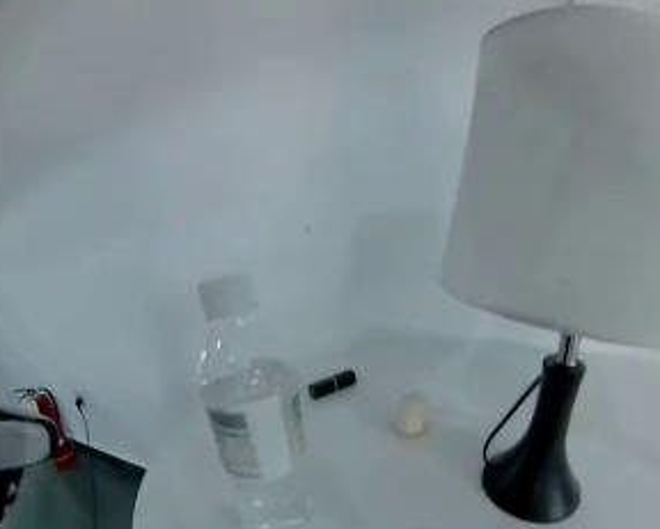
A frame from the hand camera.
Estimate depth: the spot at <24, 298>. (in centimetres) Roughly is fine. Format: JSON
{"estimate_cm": 131}
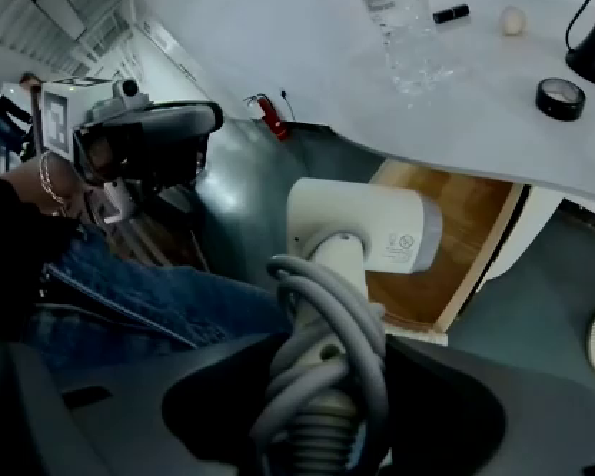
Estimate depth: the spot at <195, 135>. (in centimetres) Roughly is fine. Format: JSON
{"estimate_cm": 17}
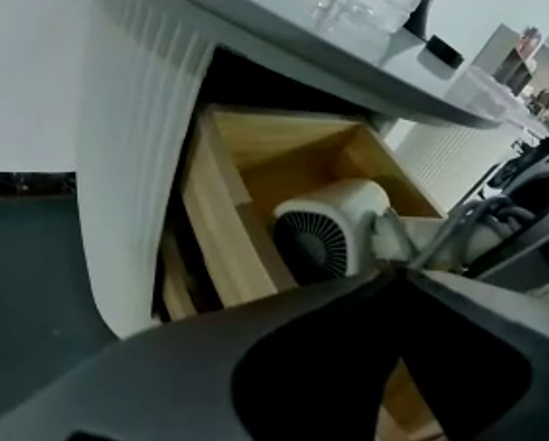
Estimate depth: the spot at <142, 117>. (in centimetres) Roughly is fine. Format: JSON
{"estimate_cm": 23}
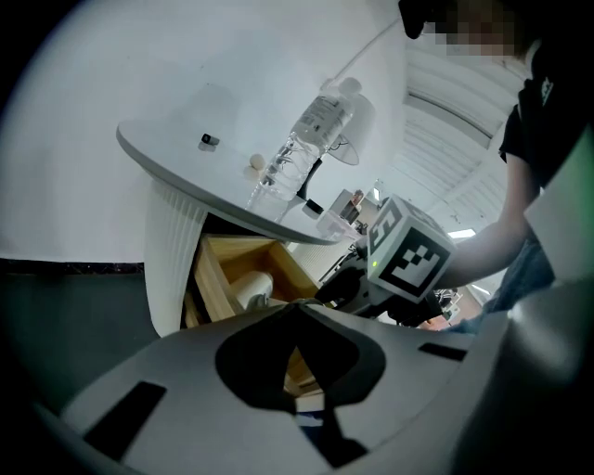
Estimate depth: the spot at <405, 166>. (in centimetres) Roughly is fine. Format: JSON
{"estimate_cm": 256}
